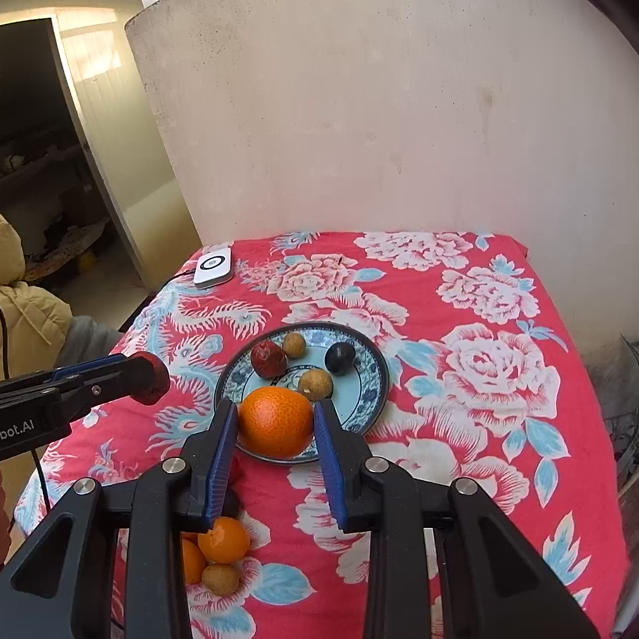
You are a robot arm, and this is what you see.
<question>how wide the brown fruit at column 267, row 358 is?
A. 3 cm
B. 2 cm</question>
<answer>A.</answer>
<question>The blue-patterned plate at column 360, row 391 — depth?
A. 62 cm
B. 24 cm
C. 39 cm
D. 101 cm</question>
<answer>B.</answer>
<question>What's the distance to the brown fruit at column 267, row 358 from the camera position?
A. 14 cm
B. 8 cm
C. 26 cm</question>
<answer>C.</answer>
